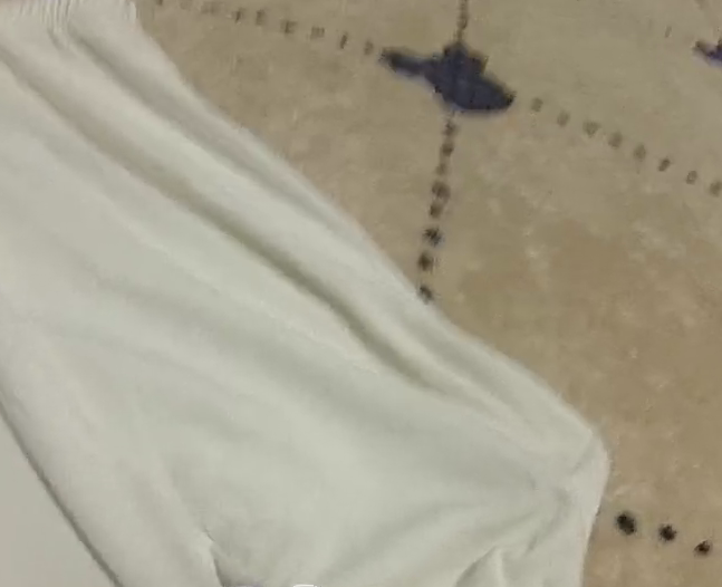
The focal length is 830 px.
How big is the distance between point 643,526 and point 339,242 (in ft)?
0.405

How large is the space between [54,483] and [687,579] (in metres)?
0.172

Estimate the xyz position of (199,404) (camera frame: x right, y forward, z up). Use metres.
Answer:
(-0.038, 0.190, -0.026)

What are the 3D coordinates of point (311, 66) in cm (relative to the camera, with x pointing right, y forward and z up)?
(-2.0, 35.6, 10.0)

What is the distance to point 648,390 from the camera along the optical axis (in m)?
0.262

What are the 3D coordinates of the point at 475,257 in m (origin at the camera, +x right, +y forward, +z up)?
(0.039, 0.284, 0.013)

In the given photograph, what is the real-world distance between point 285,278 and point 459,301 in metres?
0.058

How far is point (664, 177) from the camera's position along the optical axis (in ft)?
1.225

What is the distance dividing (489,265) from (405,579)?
0.141 meters

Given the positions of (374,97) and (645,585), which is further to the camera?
(374,97)

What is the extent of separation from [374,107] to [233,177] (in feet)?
0.319

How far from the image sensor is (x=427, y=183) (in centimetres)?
30.8

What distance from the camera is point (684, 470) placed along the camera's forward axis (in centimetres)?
24.2

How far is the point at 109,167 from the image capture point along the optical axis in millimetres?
257

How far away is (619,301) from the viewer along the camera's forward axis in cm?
29.1

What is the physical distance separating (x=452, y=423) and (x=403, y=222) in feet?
0.355

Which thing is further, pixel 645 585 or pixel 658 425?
pixel 658 425

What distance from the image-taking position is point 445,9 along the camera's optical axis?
17.62 inches

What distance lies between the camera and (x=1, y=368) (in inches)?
7.65

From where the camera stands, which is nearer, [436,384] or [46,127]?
[436,384]

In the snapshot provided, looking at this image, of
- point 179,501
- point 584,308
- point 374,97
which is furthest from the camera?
point 374,97

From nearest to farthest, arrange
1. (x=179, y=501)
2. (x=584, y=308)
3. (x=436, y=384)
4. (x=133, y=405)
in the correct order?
(x=179, y=501)
(x=133, y=405)
(x=436, y=384)
(x=584, y=308)

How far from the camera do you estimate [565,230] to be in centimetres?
31.2
